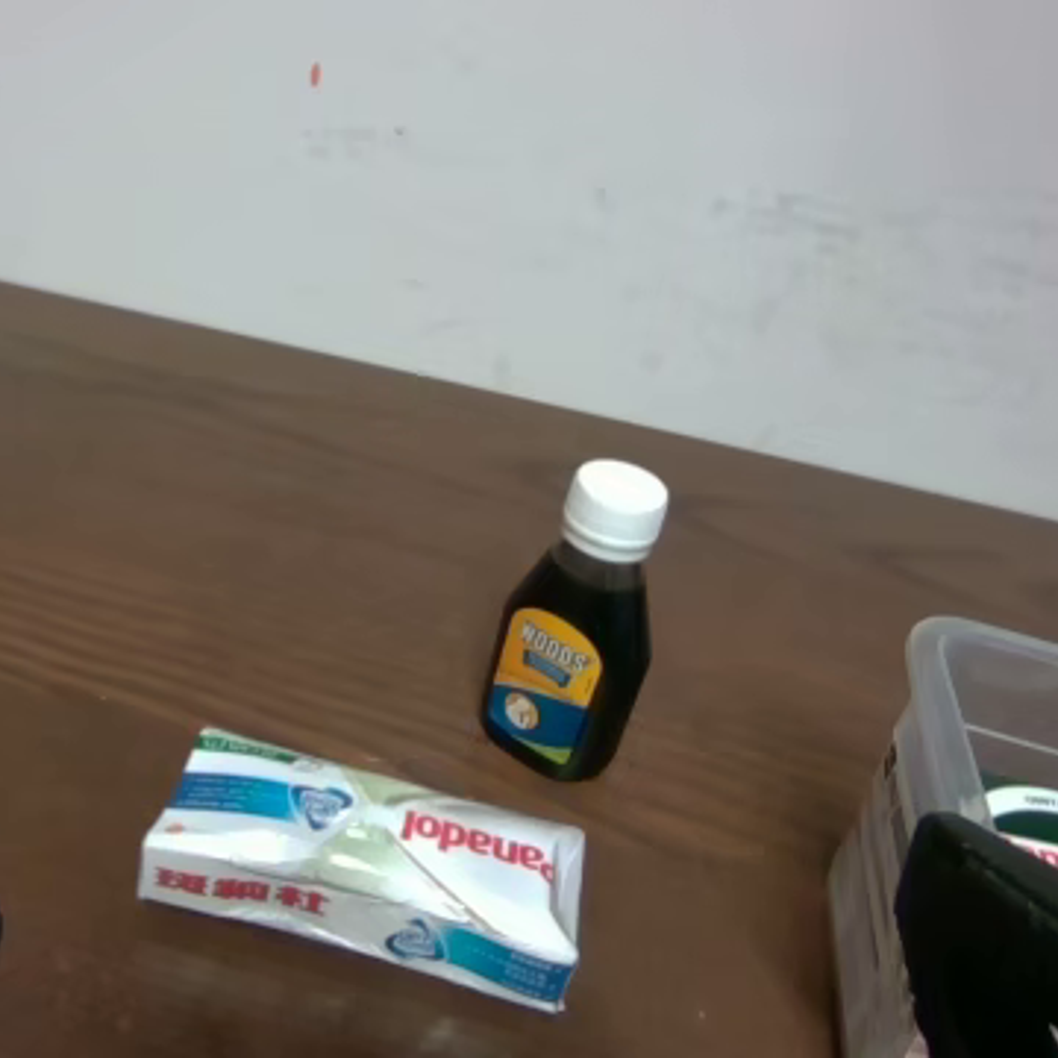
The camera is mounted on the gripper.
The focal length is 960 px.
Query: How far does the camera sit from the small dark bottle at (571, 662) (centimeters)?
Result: Approximately 31.5 centimeters.
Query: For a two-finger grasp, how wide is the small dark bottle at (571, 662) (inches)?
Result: That'd be about 1.9 inches.
